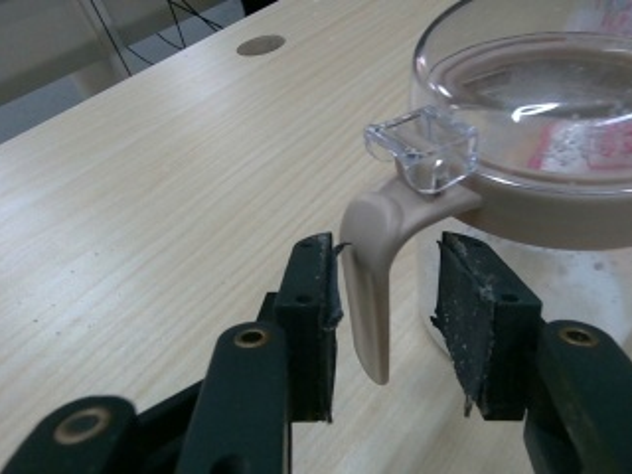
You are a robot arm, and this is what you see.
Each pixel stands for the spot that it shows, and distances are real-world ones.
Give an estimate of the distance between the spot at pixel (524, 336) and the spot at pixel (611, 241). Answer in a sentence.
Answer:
Measured in 3D, the distance from the spot at pixel (524, 336) to the spot at pixel (611, 241) is 2.2 in.
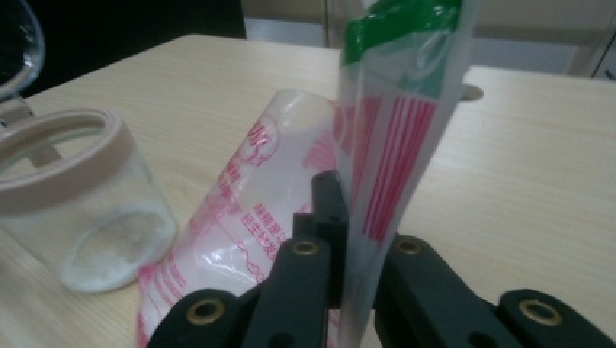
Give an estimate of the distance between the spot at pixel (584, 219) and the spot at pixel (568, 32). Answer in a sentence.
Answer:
Measured in 3D, the distance from the spot at pixel (584, 219) to the spot at pixel (568, 32) is 53.6 in.
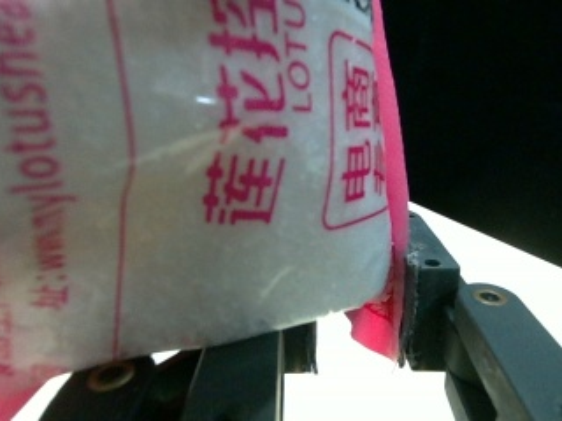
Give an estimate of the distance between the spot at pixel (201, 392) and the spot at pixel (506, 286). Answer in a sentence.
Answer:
Measured in 3D, the distance from the spot at pixel (201, 392) to the spot at pixel (506, 286) is 10.2 in.
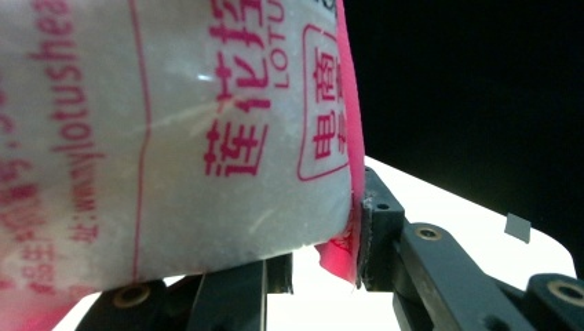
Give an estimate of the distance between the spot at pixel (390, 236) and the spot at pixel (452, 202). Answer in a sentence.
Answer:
Measured in 3D, the distance from the spot at pixel (390, 236) to the spot at pixel (452, 202) is 10.5 in.
